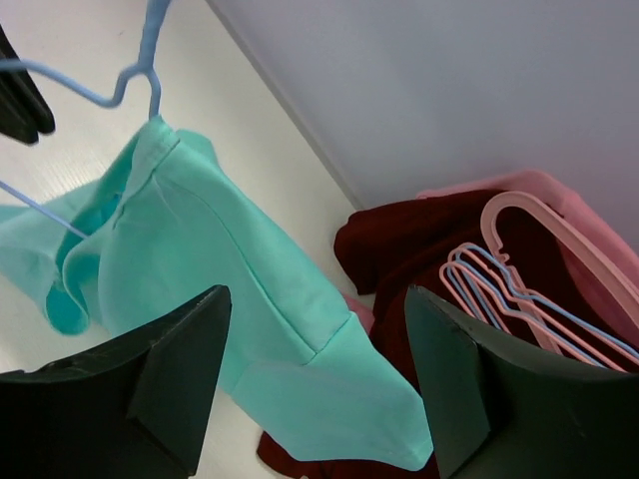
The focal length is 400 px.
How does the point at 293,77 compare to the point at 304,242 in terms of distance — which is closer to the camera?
the point at 304,242

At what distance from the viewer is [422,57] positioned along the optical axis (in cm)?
54.2

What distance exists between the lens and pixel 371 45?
1.913 ft

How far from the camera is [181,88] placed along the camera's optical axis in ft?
2.085

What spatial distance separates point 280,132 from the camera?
0.706 m

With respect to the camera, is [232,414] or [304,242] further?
[304,242]

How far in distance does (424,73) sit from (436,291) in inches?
12.01

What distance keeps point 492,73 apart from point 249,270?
1.501 ft

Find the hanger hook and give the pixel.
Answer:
(130, 75)

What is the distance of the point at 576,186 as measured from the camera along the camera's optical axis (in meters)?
0.488

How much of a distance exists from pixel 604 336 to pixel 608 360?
0.021m

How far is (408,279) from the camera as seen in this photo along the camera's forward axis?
54.3 cm

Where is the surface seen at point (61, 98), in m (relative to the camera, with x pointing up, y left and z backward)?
(0.192, 0.350, -0.535)

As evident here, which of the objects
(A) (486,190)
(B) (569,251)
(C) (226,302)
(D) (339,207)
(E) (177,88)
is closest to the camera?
(C) (226,302)

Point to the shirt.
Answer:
(235,289)

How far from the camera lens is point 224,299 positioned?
0.471 ft

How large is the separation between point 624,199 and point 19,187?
723mm

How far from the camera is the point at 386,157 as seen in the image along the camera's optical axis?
66.3cm

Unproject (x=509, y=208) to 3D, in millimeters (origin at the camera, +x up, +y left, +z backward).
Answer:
(33, -212, -429)
